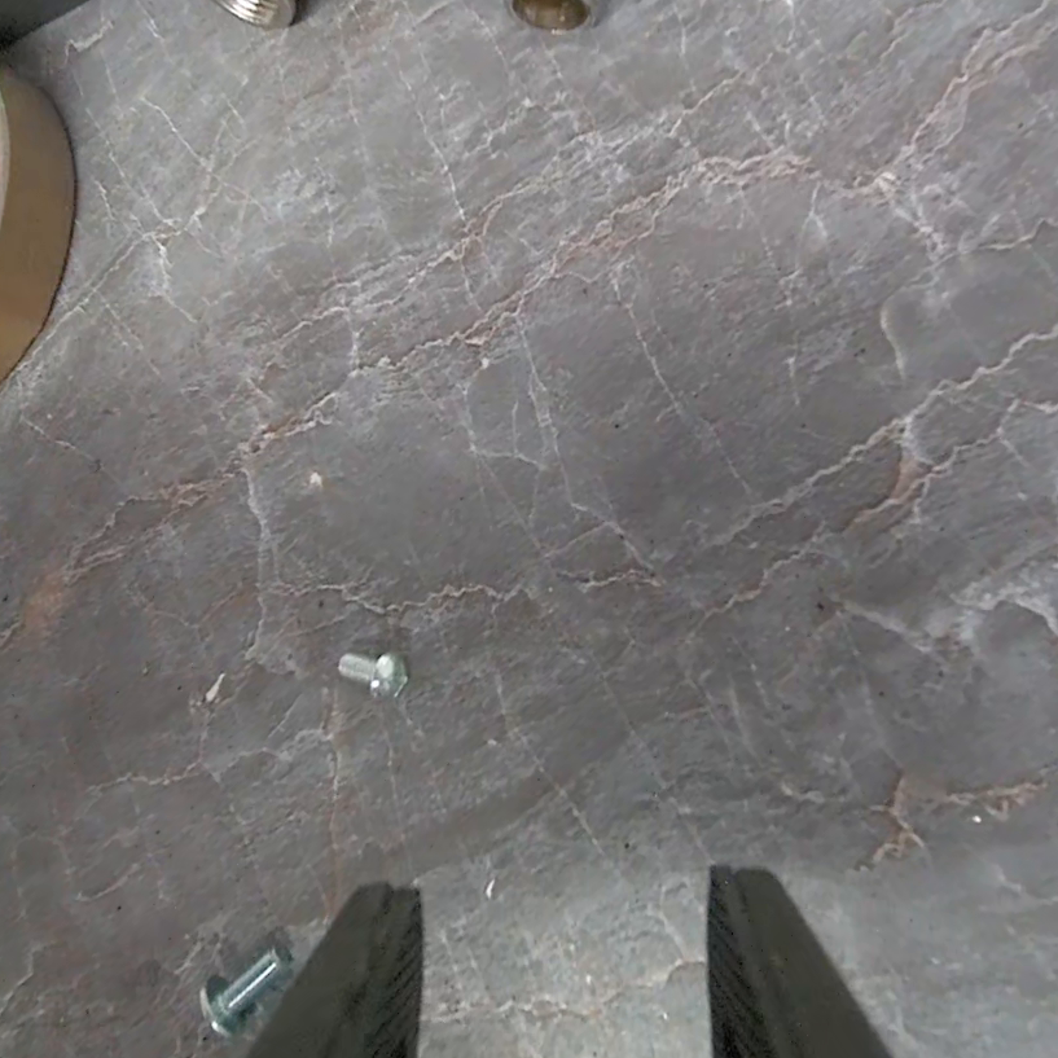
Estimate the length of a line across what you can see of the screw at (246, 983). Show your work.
Physical size ≈ 1.9 cm
Opposite edges: (210, 1020), (284, 946)
Size in pixels = sqrt((284 - 210)^2 + (1020 - 946)^2) = 105 px
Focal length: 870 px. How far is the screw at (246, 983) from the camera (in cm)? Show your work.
Distance from the camera = focal length * physical size / size in pixels = 870 * 1.9 / 105 = 15.7 cm
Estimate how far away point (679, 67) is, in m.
0.184
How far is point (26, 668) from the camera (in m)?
0.210
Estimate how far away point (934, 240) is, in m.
0.161
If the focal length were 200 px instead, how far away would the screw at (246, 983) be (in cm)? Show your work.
Distance from the camera = focal length * physical size / size in pixels = 200 * 1.9 / 105 = 3.6 cm
